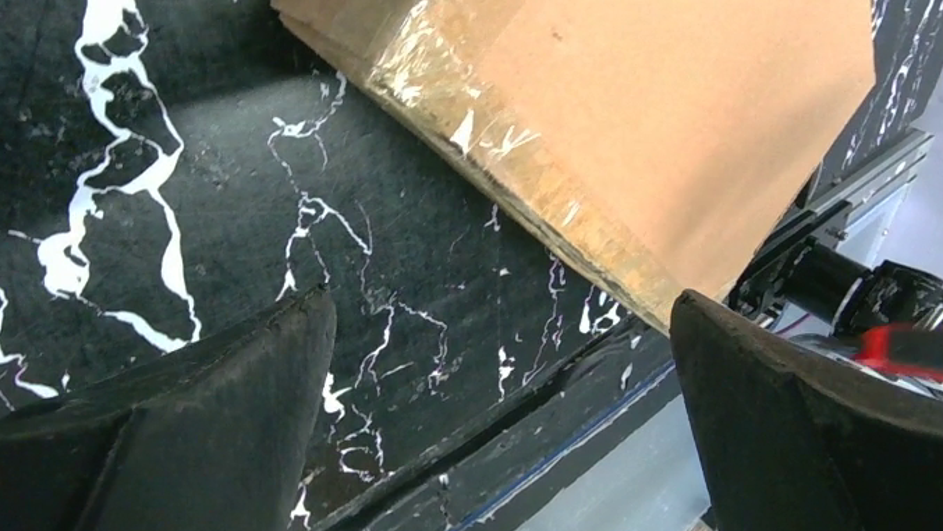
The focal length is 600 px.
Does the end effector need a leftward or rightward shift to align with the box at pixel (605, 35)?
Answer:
Easy: right.
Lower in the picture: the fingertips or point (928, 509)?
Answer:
In the picture, point (928, 509) appears lower than the fingertips.
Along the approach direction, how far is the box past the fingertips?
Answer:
0.069 meters in the pointing direction.
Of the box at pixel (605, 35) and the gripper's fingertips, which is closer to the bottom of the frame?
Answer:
The gripper's fingertips are nearer the bottom of the frame than the box at pixel (605, 35).
